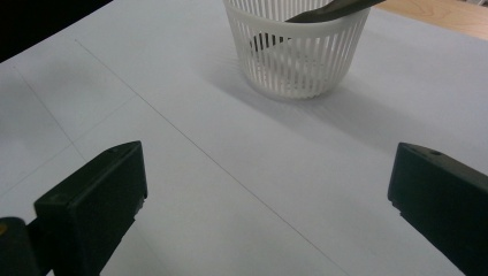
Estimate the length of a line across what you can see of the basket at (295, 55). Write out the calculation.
Physical size ~ 11.5 cm
Edges: (236, 49), (355, 49)
Apparent size = 355 - 236 = 119 px
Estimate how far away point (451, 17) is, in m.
0.332
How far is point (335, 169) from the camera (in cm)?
22.2
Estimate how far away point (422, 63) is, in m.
0.273
